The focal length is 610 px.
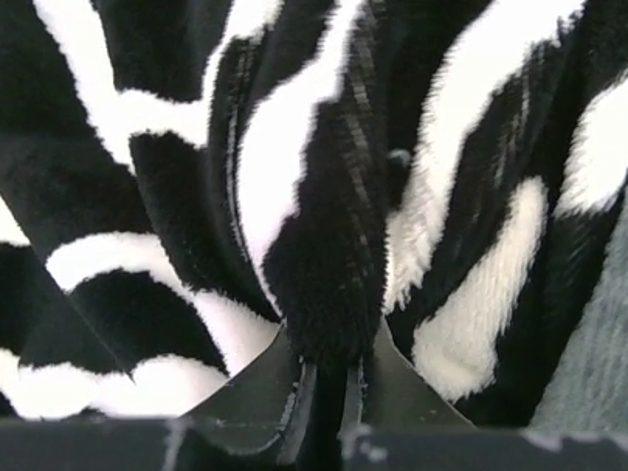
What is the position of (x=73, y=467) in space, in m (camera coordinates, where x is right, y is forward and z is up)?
(-0.012, 0.033, -0.012)

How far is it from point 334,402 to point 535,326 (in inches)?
2.59

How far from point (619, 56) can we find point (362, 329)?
86 millimetres

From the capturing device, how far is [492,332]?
13.4cm

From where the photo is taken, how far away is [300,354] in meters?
0.10

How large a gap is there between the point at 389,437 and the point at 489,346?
0.11m

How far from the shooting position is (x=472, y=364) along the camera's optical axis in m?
0.14

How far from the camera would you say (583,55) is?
0.14m

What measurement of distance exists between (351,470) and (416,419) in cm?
4.7

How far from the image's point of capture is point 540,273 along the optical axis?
0.13 meters

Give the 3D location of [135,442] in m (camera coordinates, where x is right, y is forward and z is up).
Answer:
(-0.009, 0.033, -0.011)

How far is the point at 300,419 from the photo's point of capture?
76 mm

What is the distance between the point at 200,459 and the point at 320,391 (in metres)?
0.05

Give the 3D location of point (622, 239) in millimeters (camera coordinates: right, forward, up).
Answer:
(67, 126, -1)

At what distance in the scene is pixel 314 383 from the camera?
0.09 m

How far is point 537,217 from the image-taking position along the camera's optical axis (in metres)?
0.13

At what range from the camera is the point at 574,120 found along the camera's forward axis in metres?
0.14
